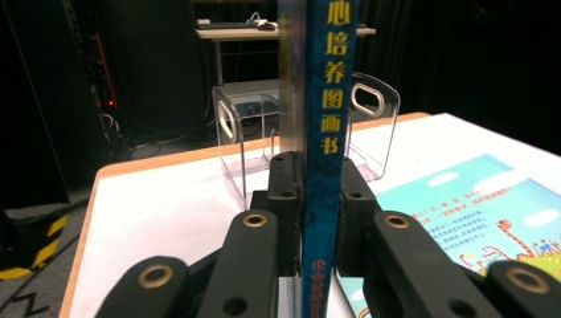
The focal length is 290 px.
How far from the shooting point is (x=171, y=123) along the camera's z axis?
186.6 cm

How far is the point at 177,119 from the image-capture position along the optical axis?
6.007 ft

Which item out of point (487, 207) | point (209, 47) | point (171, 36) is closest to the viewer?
point (487, 207)

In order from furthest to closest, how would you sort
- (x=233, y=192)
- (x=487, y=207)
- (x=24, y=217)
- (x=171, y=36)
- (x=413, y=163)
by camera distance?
1. (x=171, y=36)
2. (x=24, y=217)
3. (x=413, y=163)
4. (x=233, y=192)
5. (x=487, y=207)

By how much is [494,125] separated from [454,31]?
1.688 feet

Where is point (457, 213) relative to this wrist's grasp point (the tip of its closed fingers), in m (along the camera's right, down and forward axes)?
(0.195, 0.056, 0.218)

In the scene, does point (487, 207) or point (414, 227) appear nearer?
point (414, 227)

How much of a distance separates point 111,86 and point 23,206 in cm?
88.2

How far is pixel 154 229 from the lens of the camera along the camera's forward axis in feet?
1.221

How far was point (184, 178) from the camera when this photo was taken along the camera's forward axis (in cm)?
47.7

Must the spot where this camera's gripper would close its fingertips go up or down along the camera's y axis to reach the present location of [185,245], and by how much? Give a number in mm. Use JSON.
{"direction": "down", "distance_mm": 98}

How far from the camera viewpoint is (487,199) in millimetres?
338

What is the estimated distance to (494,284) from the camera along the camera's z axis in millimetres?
56

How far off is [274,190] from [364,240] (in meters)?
0.029

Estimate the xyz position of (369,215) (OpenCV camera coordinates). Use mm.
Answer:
(24, 15, 79)

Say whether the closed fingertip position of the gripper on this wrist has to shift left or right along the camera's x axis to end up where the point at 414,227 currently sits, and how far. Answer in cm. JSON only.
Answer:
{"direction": "right", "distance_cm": 2.3}

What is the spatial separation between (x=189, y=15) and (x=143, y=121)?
2.649 ft

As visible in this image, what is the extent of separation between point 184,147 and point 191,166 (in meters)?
1.528

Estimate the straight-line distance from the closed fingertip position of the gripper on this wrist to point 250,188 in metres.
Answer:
0.339

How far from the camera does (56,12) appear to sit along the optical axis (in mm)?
1148

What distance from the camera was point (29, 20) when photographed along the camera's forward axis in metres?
1.111

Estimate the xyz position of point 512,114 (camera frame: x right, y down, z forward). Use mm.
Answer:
(1062, -206, 1308)

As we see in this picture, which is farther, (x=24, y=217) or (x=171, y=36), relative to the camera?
(x=171, y=36)

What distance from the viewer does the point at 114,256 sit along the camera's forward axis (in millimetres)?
336

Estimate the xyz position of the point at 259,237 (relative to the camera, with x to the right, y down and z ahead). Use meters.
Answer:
(-0.005, 0.018, 0.066)

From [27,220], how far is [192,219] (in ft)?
4.499

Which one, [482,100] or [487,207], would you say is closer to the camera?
[487,207]
